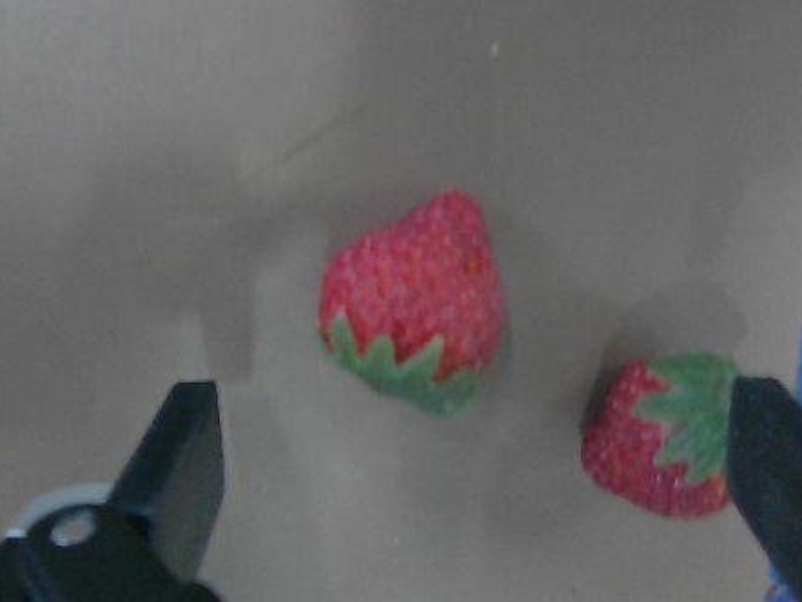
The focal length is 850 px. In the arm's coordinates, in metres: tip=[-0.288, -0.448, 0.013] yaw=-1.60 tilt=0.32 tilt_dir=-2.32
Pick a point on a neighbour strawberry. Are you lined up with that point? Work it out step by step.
Neighbour strawberry: pixel (663, 434)
Where the gripper would land: (453, 360)
Offset right in the image ≈ 0.036 m
Offset up in the image ≈ -0.009 m
Image right, in the arm's axes = (cos(yaw), sin(yaw)) = (cos(-1.60), sin(-1.60)) = (-0.029, -1.000)
Image up, in the arm's axes = (-sin(yaw), cos(yaw)) = (1.000, -0.029)
Move = offset right × image right + offset up × image up = 0.036 × (-0.029, -1.000) + (-0.009) × (1.000, -0.029) = (-0.010, -0.036) m
Target = tip + move = (-0.288, -0.448) + (-0.010, -0.036) = (-0.298, -0.484) m
Length of the move = √((-0.010)² + (-0.036)²) = 0.037 m
Lined up (within 0.02 m)? 0.037 ≥ 0.02, so no
